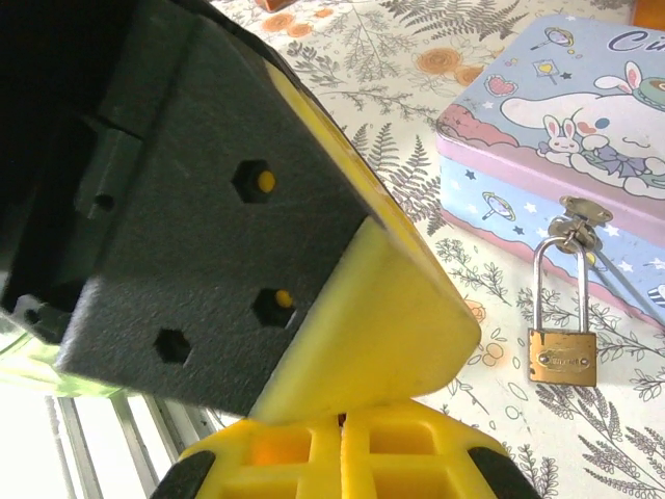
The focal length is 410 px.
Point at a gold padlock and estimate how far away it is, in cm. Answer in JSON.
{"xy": [562, 353], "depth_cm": 19.5}
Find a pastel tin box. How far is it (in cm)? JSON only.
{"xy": [559, 120], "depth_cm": 20.4}
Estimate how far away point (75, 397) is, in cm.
24.3
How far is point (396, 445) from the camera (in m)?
0.073
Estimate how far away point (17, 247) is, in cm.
6.5
